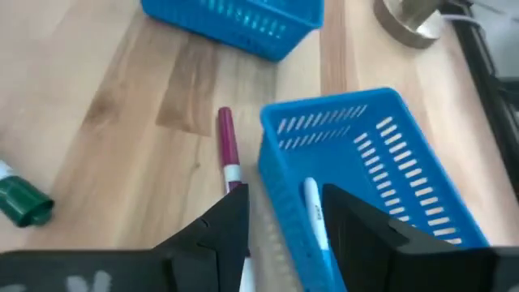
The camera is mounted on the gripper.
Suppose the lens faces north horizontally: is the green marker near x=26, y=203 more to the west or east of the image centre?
West
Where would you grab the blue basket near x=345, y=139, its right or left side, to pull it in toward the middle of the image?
Left
